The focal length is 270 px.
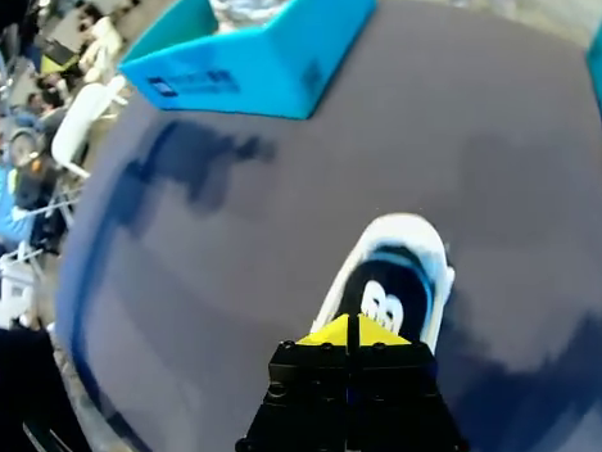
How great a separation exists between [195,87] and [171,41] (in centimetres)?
22.9

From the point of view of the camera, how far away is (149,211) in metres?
0.386

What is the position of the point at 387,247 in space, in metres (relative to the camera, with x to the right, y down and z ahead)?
(0.049, 0.012, 0.148)

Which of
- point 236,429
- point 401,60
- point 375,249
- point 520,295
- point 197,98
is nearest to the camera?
point 375,249

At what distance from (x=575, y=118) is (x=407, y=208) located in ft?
0.921

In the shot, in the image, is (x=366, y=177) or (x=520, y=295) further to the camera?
(x=366, y=177)

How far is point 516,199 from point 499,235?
46 millimetres

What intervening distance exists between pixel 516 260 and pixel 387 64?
0.294 m

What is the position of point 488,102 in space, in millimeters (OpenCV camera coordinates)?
(220, -152, 243)

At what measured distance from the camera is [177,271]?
1.086ft

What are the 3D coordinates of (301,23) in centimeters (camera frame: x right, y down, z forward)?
(-1.1, -21.1, 22.7)

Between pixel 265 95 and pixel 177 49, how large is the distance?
133 millimetres

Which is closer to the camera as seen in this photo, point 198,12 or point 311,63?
point 311,63

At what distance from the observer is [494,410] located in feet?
0.541

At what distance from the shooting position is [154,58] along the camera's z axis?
286 mm

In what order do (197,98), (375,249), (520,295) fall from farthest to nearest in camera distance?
(197,98) > (520,295) > (375,249)

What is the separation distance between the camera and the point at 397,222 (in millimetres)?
149

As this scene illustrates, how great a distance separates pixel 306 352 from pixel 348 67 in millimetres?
362

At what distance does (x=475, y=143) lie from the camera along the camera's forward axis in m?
0.239

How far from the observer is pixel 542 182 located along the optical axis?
0.200 m

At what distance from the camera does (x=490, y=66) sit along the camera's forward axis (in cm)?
25.3

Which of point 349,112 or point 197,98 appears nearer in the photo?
point 349,112

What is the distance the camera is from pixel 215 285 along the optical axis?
0.304 m
